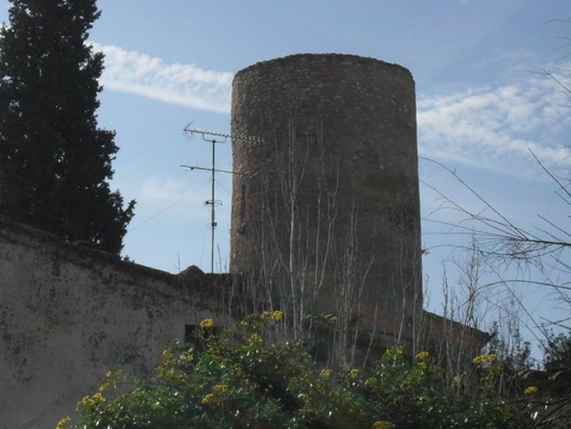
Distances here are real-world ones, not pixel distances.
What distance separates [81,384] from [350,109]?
6876mm

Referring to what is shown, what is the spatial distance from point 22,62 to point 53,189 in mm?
2407

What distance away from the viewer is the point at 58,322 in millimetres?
11839

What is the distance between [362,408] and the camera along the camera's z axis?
7646mm

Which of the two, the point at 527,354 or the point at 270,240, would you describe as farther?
the point at 270,240

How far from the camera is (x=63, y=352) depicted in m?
11.8

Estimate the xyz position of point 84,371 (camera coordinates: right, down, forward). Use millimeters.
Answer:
(-1981, 1548, 11771)

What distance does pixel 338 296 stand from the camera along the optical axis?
549 inches

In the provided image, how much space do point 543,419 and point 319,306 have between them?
7.75 meters

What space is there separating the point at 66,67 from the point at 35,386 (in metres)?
8.67

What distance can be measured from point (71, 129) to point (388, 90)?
16.9ft

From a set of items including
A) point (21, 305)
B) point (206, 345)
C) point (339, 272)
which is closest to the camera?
point (206, 345)

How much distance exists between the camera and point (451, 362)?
11.7 metres

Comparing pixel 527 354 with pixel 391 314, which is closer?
pixel 527 354

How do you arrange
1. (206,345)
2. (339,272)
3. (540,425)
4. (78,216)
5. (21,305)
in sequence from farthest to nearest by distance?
(78,216)
(339,272)
(21,305)
(206,345)
(540,425)

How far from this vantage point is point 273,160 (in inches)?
664

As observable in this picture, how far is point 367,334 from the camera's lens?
13358 millimetres

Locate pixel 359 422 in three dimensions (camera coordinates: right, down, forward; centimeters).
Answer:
(47, 132, 760)

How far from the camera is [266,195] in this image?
1669 centimetres

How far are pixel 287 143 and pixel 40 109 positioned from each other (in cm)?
433

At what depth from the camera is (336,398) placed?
25.3 feet

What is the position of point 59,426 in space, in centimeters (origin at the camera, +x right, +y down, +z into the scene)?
(-156, 147, 827)

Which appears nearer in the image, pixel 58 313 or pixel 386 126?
pixel 58 313
